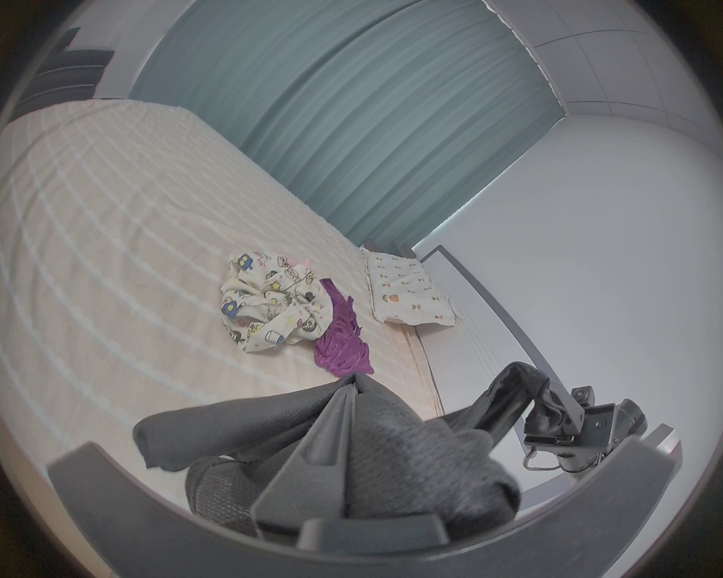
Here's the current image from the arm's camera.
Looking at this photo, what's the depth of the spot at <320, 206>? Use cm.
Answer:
151 cm
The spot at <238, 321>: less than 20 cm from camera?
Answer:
no
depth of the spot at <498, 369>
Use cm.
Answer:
62 cm
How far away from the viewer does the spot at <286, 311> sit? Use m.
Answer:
0.35 m
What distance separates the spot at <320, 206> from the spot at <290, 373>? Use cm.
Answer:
143 cm
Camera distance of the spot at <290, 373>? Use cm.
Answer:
37 cm
